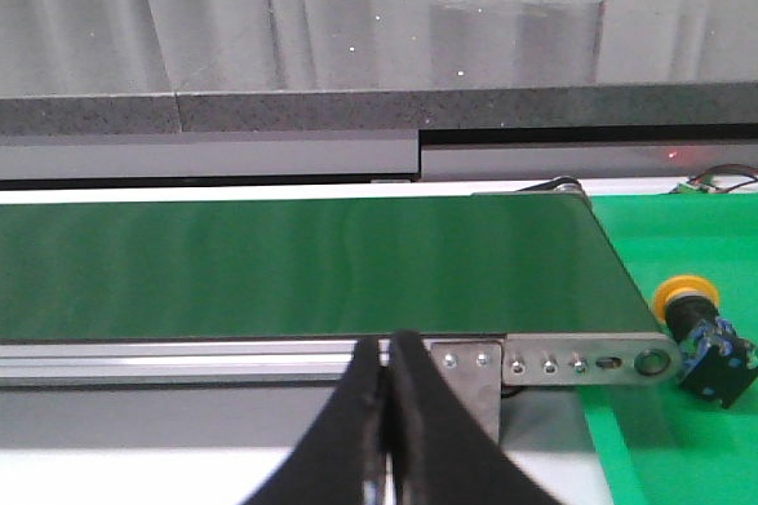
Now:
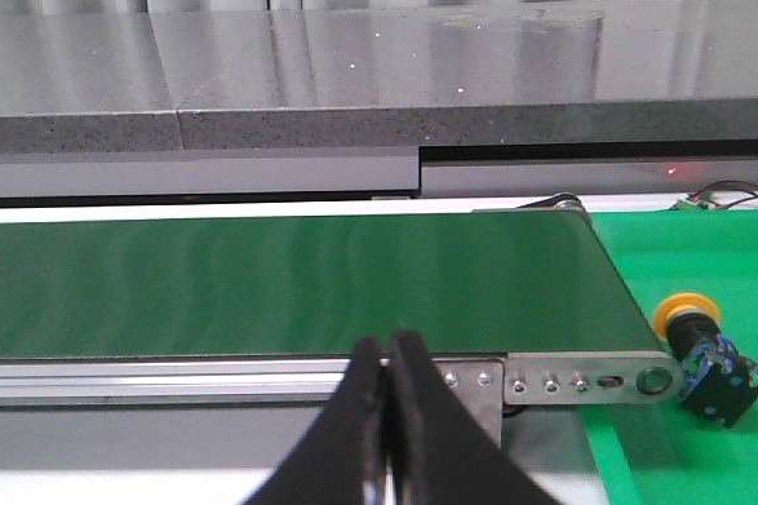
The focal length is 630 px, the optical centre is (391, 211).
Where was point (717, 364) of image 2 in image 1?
[715, 346]
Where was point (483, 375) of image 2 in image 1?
[482, 356]
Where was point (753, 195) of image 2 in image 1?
[753, 179]
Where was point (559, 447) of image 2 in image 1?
[557, 428]
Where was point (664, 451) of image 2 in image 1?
[661, 431]
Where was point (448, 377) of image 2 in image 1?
[447, 359]
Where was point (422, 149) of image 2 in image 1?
[422, 132]
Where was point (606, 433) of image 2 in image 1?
[604, 413]
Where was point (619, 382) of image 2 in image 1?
[617, 364]
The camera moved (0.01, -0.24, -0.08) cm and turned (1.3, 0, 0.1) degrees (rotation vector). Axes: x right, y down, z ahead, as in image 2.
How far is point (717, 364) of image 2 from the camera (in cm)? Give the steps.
In image 1: (715, 346)
Lens distortion: small
Without the rotation = (715, 346) rotated by (-1.3, 0, -0.1) degrees = (717, 360)
Disparity in y = 360 - 364 = -4 px, too small to triangulate
Depth ≈ 33.2 cm
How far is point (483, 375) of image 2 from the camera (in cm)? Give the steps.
In image 1: (482, 356)
Lens distortion: small
Without the rotation = (482, 356) rotated by (-1.3, 0, -0.1) degrees = (483, 371)
Disparity in y = 371 - 375 = -4 px, too small to triangulate
Depth ≈ 30.4 cm
